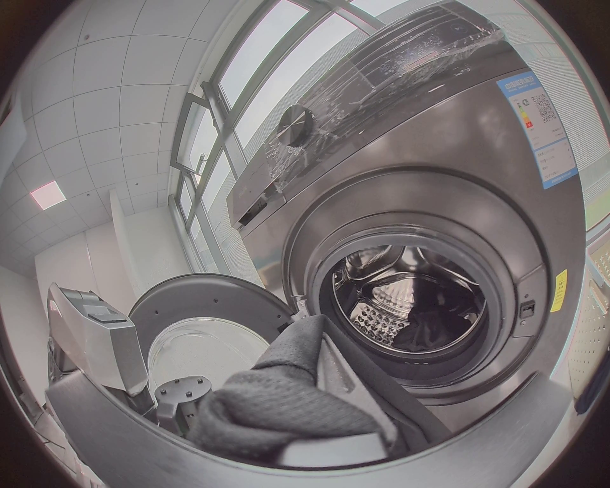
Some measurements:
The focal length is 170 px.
Any idea how far the point at (x=355, y=151) is from the point at (x=396, y=148)? [m] Just the number.
Answer:
0.046
So how far away from us is the point at (x=396, y=148) in this picture? [m] Just the number.
Answer:
0.140
The point at (x=219, y=111) is how far from the camera? [m] Just the number.
Answer:
1.381
I'm wondering how far the point at (x=219, y=111) is from the point at (x=270, y=108). [m] Just the number.
Answer:
0.813
